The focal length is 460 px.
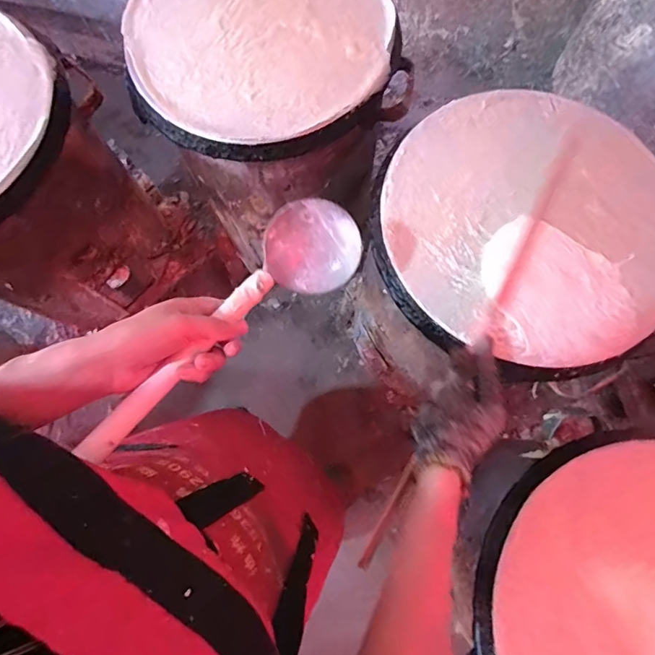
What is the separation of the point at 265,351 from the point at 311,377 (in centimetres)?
15.4

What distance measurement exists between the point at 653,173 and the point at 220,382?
109.7cm

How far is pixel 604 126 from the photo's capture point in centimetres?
60.2

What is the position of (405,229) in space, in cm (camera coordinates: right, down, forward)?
(9.5, -12.1, 56.1)

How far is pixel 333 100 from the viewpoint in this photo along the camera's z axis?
0.598 metres

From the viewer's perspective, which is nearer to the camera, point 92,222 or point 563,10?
point 92,222

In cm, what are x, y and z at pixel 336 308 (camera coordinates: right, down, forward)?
(2.4, -5.6, 129.3)

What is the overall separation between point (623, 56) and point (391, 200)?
549mm

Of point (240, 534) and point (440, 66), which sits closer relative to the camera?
point (240, 534)

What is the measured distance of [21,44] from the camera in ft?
2.003

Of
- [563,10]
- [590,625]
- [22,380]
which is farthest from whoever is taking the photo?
[563,10]

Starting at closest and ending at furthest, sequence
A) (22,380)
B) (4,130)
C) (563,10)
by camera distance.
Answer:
(22,380), (4,130), (563,10)

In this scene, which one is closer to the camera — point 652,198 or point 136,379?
point 136,379

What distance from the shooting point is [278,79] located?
1.966 feet

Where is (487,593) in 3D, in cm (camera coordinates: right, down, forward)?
(17.0, 28.4, 50.1)

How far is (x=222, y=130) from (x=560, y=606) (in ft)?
2.221

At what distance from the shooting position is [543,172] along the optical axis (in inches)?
22.43

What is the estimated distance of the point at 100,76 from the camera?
1440mm

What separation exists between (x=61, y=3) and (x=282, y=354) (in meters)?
1.203

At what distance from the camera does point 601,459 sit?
523 millimetres

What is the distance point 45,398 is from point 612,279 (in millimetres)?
591

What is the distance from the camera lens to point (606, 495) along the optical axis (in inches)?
20.19

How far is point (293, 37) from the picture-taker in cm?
61.5
